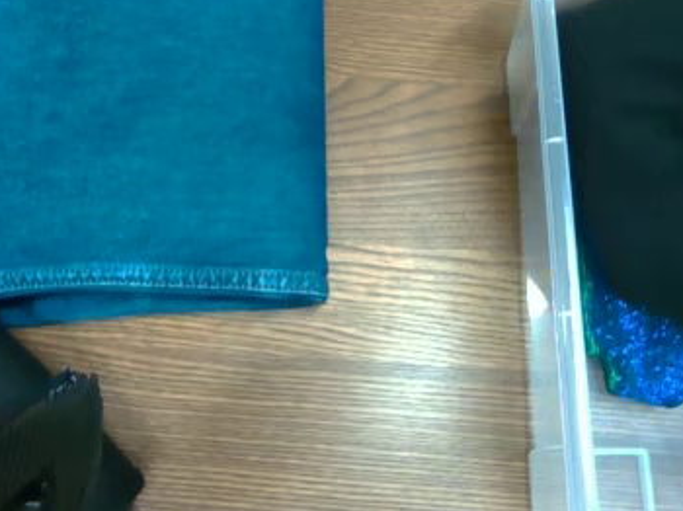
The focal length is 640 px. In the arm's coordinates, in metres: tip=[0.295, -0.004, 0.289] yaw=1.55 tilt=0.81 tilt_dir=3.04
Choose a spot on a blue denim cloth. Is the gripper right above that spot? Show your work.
Blue denim cloth: at (133, 92)
Going straight down, the gripper lands at: (356, 415)
Offset right in the picture ≈ -0.136 m
Offset up in the picture ≈ 0.172 m
Picture right, in the arm's axes = (cos(yaw), sin(yaw)) = (cos(1.55), sin(1.55)) = (0.021, 1.000)
Picture up, in the arm's axes = (-sin(yaw), cos(yaw)) = (-1.000, 0.021)
Move = offset right * picture right + offset up * picture up = -0.136 * (0.021, 1.000) + 0.172 * (-1.000, 0.021) = (-0.175, -0.132) m
Goal = tip + move = (0.295, -0.004) + (-0.175, -0.132) = (0.120, -0.136) m
Distance to move = sqrt((-0.175)^2 + (-0.132)^2) = 0.219 m
Lined up (within 0.02 m)? 0.219 >= 0.02, so no
